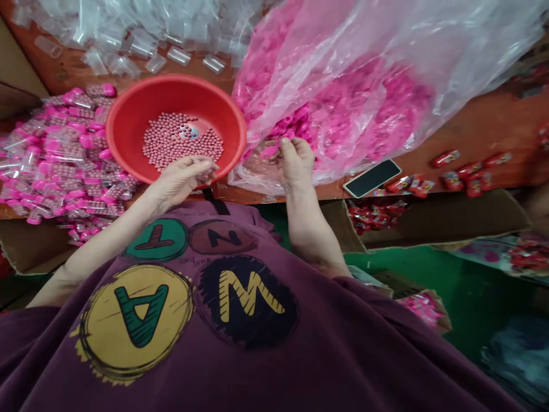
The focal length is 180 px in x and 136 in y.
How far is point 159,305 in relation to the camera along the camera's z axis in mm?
127

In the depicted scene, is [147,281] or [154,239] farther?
[154,239]

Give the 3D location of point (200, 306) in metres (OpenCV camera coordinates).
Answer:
(-0.054, 0.101, 0.128)

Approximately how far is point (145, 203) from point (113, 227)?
0.071 m

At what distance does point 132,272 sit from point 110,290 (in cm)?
2.3

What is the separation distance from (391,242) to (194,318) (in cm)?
142.0

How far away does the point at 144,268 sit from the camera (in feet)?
0.471

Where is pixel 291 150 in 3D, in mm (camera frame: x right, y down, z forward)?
(28, -135, 357)

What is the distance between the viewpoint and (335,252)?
0.377m

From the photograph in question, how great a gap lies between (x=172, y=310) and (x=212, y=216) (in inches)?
6.95

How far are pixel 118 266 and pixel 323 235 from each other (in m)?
0.330

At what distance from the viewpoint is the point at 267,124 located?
0.448m

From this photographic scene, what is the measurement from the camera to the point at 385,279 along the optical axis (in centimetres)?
206.2

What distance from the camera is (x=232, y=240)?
0.241 m

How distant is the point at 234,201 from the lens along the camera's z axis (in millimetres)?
579

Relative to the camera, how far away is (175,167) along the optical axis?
0.885 feet

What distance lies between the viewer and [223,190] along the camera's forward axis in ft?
1.807

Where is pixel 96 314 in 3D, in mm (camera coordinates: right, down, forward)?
(-123, 104, 98)

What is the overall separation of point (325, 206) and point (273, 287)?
0.702 m
